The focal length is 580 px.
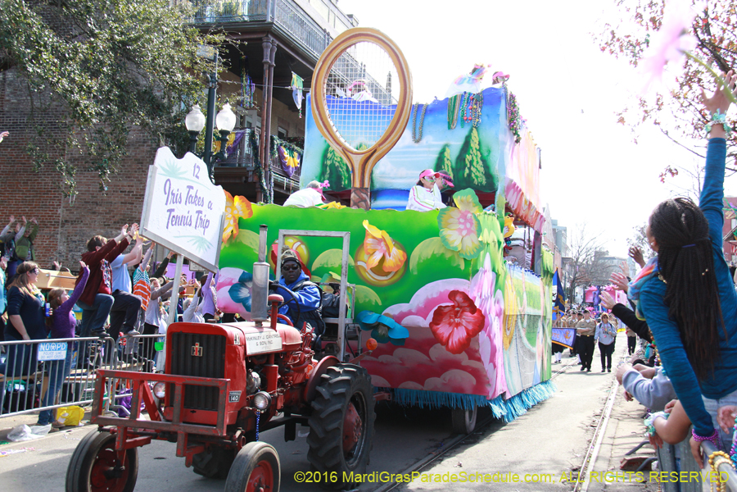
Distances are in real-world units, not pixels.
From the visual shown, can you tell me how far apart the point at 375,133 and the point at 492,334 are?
363cm

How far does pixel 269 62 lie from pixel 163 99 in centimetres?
348

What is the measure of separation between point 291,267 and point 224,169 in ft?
44.6

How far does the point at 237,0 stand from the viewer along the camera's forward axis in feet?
61.2

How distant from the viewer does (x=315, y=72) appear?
8117mm

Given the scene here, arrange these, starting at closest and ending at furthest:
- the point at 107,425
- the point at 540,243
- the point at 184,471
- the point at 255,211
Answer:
1. the point at 107,425
2. the point at 184,471
3. the point at 255,211
4. the point at 540,243

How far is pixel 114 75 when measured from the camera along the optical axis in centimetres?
1381

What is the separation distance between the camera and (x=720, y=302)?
2381 mm

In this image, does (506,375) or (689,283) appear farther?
(506,375)

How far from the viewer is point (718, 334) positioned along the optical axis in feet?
7.72

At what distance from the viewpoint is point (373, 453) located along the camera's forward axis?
6.02 metres

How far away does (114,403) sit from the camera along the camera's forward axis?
751 centimetres

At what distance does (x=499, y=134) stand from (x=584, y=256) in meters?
44.4

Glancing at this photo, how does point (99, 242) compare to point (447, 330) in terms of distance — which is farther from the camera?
point (99, 242)

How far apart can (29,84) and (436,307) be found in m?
10.8

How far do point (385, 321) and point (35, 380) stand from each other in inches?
152

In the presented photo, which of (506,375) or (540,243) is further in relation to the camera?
(540,243)

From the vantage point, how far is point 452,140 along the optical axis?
9.18 metres

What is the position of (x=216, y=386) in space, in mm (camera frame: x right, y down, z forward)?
(-1020, 943, 3910)

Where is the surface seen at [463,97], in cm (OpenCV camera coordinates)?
(149, -232, 916)

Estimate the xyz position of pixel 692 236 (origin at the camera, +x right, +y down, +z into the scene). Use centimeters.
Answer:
(135, -4, 243)

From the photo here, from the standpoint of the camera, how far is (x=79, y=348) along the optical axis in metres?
7.03

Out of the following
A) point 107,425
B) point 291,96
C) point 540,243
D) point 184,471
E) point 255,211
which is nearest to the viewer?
point 107,425
